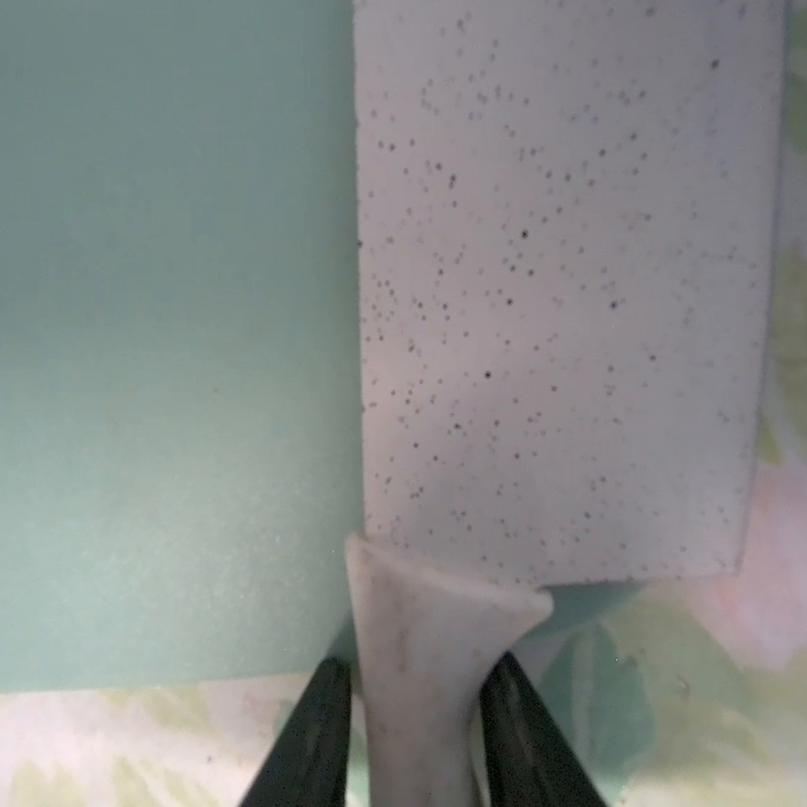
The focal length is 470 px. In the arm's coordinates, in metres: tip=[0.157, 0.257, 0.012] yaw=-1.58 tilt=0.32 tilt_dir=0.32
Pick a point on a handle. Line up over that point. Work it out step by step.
Handle: pixel (418, 660)
Going straight down, the gripper lands at: (422, 667)
Gap right in the picture ≈ 0.000 m
Gap up in the picture ≈ 0.011 m
Picture right, in the arm's axes = (cos(yaw), sin(yaw)) = (cos(-1.58), sin(-1.58)) = (-0.009, -1.000)
Picture up, in the arm's axes = (-sin(yaw), cos(yaw)) = (1.000, -0.009)
Move = gap right × picture right + gap up × picture up = 0.000 × (-0.009, -1.000) + 0.011 × (1.000, -0.009) = (0.011, 0.000) m
Goal = tip + move = (0.157, 0.257) + (0.011, 0.000) = (0.168, 0.257) m
Distance to move = √(0.011² + 0.000²) = 0.011 m
Lined up already (within 0.02 m)? 0.011 < 0.02, so yes
